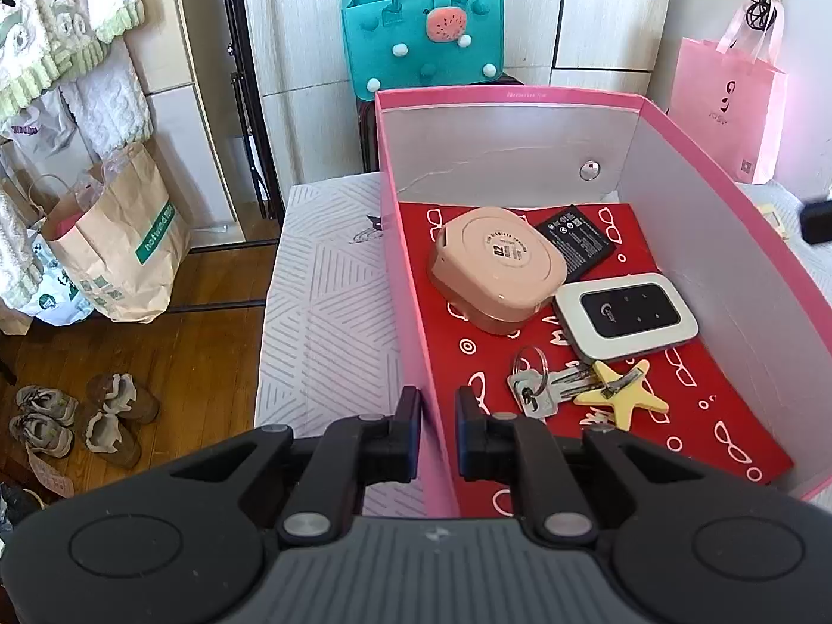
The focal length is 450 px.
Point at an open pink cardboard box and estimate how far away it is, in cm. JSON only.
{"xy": [750, 210], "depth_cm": 21.2}
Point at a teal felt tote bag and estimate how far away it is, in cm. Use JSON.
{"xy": [422, 34], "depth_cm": 70.4}
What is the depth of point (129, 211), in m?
0.792
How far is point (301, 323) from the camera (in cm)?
27.3
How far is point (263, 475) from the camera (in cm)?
7.2
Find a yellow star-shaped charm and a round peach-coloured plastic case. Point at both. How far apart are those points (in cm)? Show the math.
Yellow star-shaped charm: pixel (621, 392), depth ≈ 22.8 cm
Round peach-coloured plastic case: pixel (496, 270), depth ≈ 25.0 cm
Difference across the image ≈ 9.6 cm
Depth difference = 25.0 - 22.8 = 2.2 cm
Total distance = sqrt(difference across the image^2 + depth difference^2) = sqrt(9.6^2 + 2.2^2) = 9.8 cm
